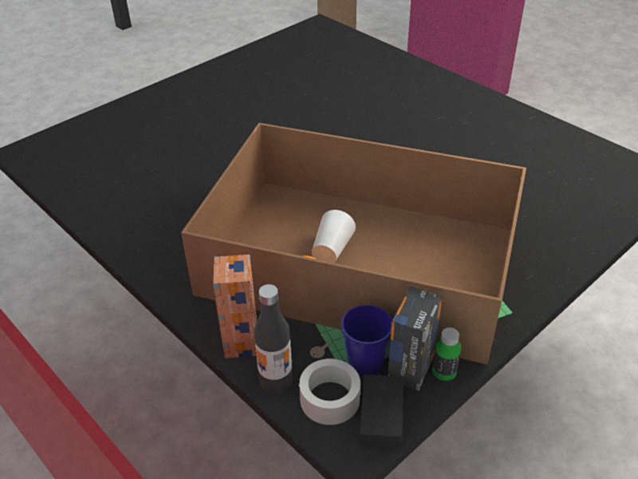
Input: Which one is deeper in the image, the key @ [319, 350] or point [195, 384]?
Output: Point [195, 384]
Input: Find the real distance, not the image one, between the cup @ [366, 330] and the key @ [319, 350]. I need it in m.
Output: 0.10 m
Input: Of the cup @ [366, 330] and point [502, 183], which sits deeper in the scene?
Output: Point [502, 183]
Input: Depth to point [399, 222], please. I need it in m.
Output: 1.63 m
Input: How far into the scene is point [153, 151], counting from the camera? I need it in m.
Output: 1.86 m
